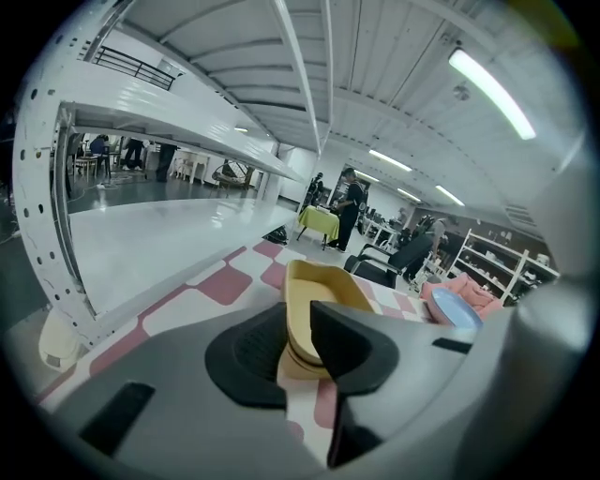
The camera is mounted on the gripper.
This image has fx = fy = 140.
pixel (x=385, y=118) depth value: 2.03 metres.
pixel (x=222, y=207) range from camera: 0.94 metres.
pixel (x=322, y=246) z-depth: 2.84 metres.
